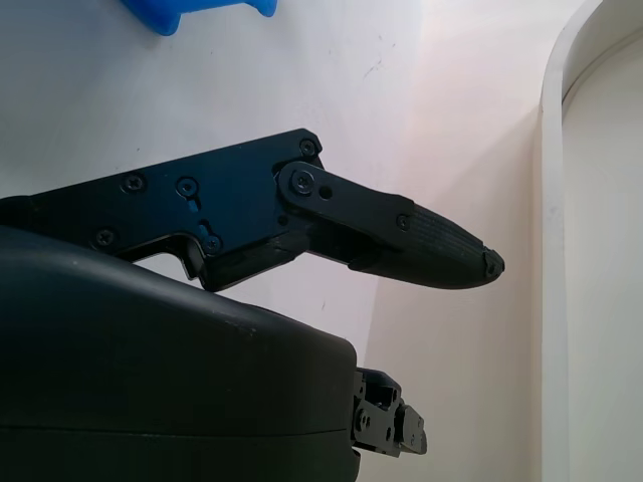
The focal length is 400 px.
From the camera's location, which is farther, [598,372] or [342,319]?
[598,372]

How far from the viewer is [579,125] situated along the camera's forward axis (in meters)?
0.912

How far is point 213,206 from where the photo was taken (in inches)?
3.23

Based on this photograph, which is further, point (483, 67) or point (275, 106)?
point (483, 67)

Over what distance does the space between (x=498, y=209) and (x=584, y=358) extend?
36.4cm

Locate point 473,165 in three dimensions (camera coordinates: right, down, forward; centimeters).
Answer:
(35.8, -19.1, 98.0)

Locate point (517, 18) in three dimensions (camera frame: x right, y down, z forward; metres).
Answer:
(0.523, -0.622, 1.087)

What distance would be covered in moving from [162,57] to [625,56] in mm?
1148

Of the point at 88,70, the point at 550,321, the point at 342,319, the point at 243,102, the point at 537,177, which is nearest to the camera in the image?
the point at 88,70

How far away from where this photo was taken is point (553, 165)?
744 mm

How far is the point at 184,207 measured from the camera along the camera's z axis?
8.0 cm

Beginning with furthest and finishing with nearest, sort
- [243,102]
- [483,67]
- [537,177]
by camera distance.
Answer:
[483,67]
[537,177]
[243,102]

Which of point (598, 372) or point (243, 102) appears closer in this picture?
point (243, 102)

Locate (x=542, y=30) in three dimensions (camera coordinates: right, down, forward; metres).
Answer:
(0.575, -0.573, 1.060)

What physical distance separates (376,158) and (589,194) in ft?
1.738

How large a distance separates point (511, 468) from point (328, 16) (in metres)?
0.805

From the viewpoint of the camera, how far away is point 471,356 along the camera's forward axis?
81.2cm

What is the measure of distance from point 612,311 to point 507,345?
0.647 feet

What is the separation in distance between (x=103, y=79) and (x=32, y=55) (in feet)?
0.106

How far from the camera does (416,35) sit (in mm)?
852

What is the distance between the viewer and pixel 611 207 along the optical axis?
80.9 cm

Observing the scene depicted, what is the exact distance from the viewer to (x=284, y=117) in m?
0.355

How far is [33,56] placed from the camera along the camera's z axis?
16.6 cm
